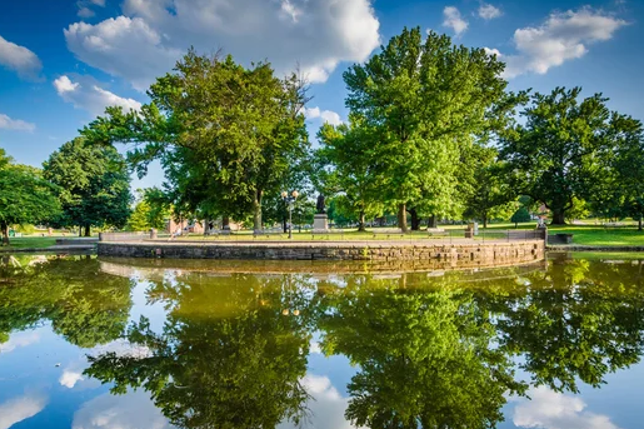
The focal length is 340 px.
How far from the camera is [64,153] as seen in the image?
47.3 meters

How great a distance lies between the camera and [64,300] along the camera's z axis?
1110 centimetres

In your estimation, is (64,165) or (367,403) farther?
(64,165)

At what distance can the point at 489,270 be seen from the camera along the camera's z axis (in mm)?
17155

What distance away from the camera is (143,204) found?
69.7 m

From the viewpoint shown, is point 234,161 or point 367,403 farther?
point 234,161

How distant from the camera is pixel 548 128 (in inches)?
1478

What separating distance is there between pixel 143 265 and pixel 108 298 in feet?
31.4

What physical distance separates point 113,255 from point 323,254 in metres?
17.0

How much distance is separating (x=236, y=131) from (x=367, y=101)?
1142cm

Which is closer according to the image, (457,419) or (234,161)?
(457,419)

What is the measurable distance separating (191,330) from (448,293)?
26.8 feet

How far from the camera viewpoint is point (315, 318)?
8828mm

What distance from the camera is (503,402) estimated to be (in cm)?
489

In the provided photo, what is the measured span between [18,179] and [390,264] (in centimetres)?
3474

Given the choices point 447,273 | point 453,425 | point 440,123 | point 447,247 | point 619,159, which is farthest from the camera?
point 619,159

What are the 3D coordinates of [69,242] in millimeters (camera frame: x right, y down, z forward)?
(-28029, 3082, 37514)

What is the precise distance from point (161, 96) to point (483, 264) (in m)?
33.2

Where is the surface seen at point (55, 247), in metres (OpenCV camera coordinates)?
(-26.09, 3.21, 33.09)

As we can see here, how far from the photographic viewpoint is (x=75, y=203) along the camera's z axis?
4351cm

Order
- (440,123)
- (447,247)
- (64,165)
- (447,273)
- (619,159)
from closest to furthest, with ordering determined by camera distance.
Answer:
(447,273) → (447,247) → (440,123) → (619,159) → (64,165)

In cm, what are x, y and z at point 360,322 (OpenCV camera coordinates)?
(96, 269, 842)

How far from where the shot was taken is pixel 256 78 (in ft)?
106
